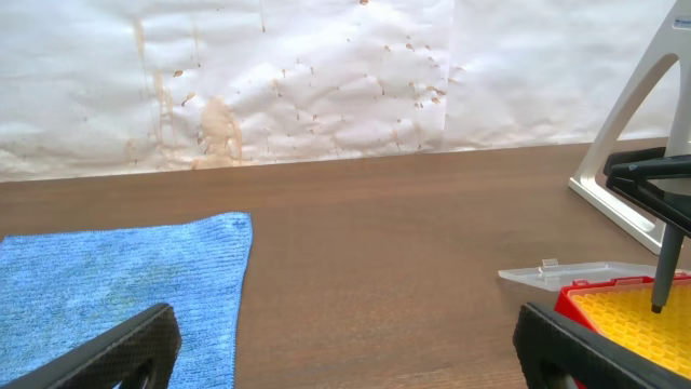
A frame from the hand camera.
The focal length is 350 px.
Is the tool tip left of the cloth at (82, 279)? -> No
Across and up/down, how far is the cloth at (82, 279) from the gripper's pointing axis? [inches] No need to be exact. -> Left 11 inches / down 6 inches
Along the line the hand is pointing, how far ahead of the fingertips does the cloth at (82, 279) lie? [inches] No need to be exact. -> 8 inches
